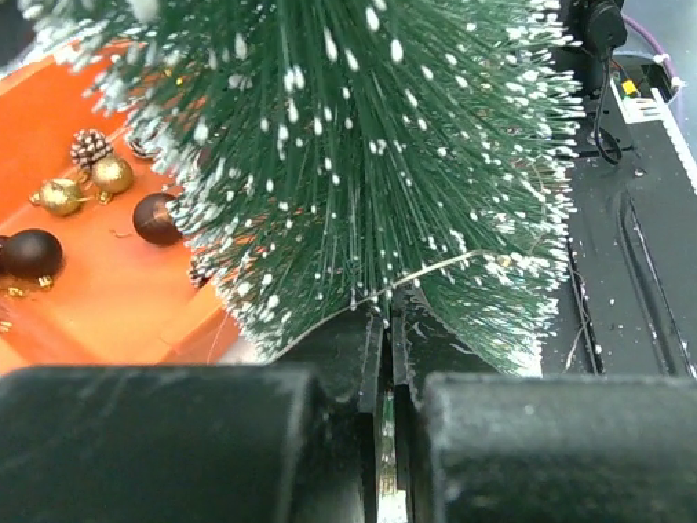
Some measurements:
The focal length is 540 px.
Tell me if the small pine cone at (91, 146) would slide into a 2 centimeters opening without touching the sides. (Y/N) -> N.
